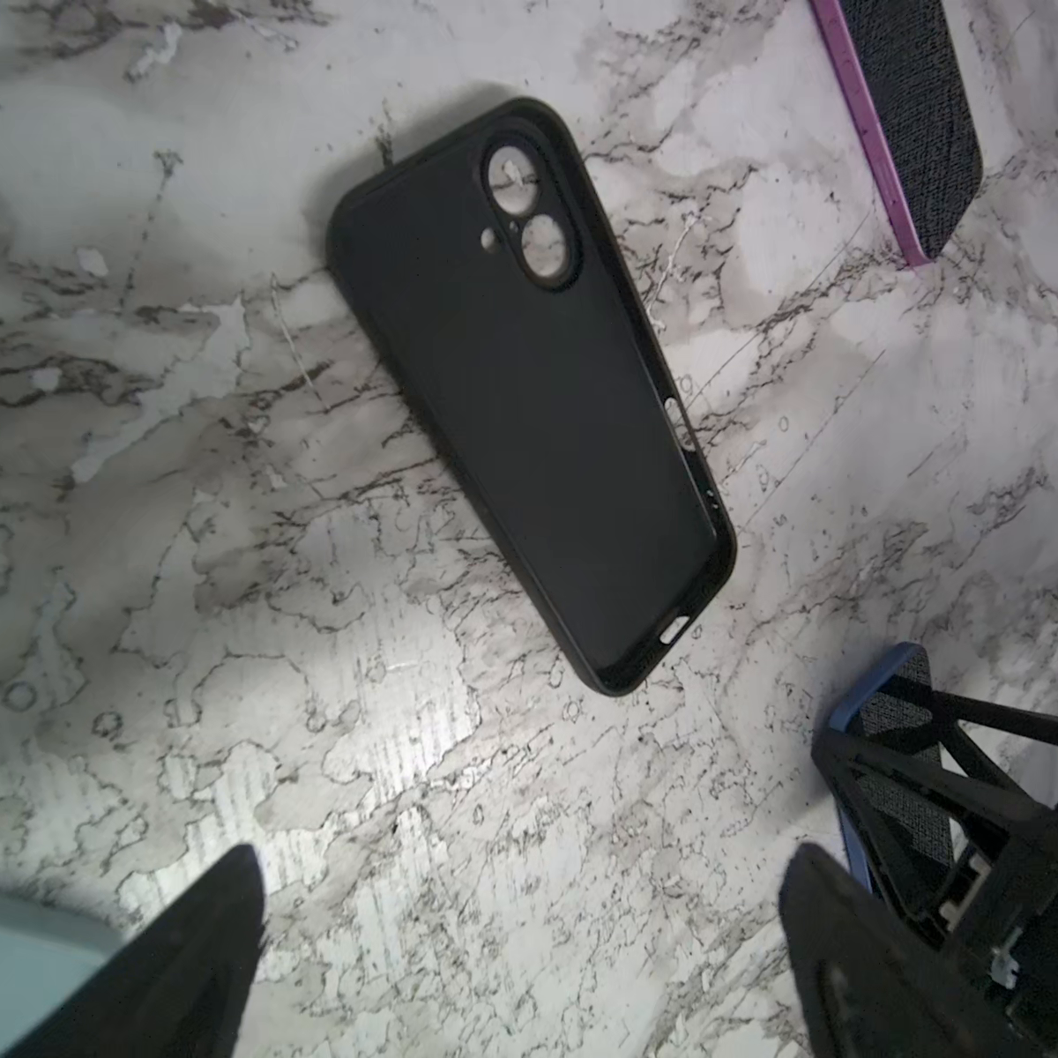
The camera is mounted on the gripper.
Tell me how far into the scene the black phone case located at [526, 365] sits, measured from the camera.
A) 34.4 centimeters
B) 16.8 centimeters
B

